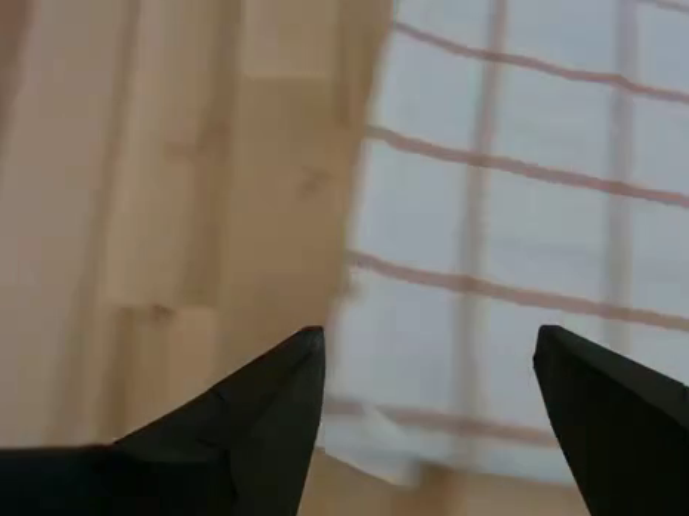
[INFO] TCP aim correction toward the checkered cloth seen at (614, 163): 9.3 centimeters right and 2.3 centimeters up
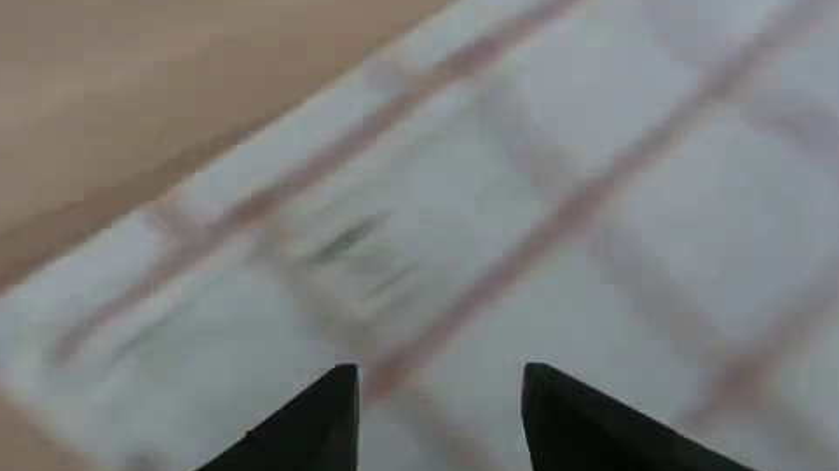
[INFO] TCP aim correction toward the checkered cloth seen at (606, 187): 4.8 centimeters right and 3.1 centimeters up
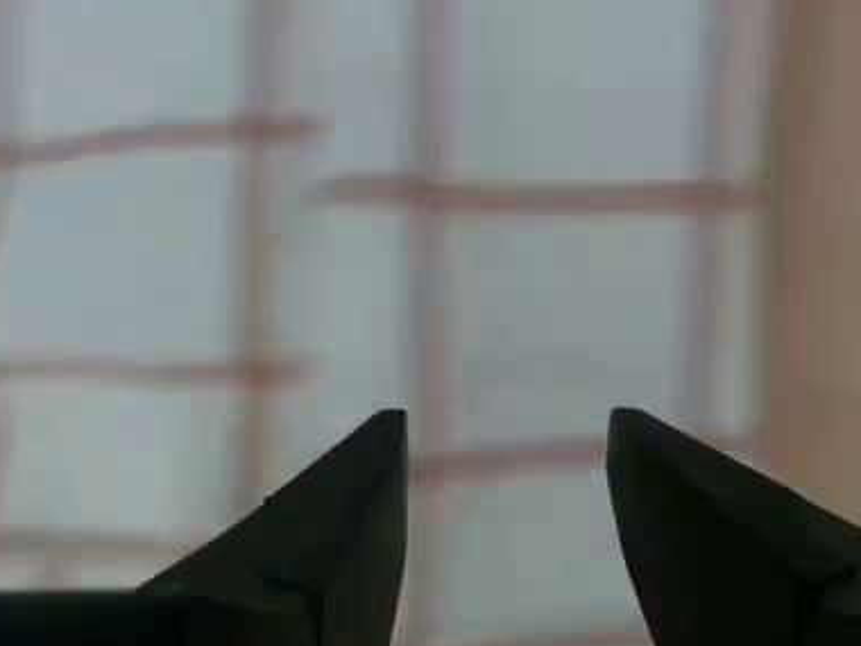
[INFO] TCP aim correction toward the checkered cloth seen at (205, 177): 6.9 centimeters left and 2.8 centimeters up
